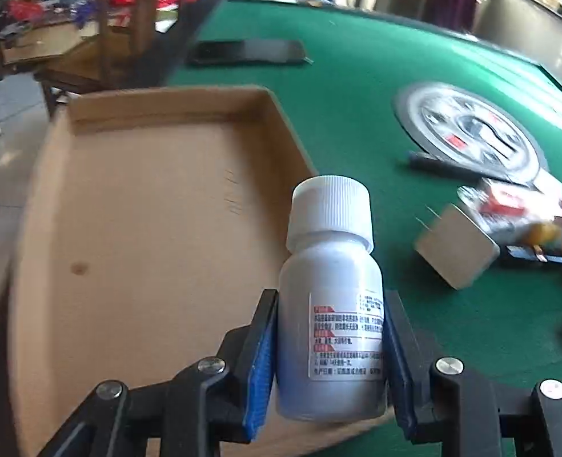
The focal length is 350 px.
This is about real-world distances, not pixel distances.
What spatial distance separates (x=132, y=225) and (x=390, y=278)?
193mm

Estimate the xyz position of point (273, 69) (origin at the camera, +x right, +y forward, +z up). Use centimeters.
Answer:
(-1.5, 42.9, 20.7)

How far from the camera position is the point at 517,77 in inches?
22.23

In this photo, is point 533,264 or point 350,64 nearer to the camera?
point 533,264

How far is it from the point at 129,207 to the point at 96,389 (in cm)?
19.9

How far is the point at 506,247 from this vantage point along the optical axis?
258 millimetres

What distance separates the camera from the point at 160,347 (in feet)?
0.631

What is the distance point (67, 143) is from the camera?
264mm

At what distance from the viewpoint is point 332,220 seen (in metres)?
0.111

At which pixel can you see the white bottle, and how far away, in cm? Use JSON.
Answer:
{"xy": [330, 305], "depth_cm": 9.7}

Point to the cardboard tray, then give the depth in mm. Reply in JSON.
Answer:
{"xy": [152, 233], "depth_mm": 240}

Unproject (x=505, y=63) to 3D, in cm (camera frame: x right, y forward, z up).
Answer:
(49.8, 61.0, 37.4)

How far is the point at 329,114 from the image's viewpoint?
0.374m

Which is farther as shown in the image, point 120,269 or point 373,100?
point 373,100

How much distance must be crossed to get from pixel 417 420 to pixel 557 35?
197.8cm

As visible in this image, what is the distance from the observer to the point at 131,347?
18.9 centimetres

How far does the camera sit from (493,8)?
1.565 metres

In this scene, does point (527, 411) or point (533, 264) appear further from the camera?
point (533, 264)

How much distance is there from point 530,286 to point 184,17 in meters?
0.649
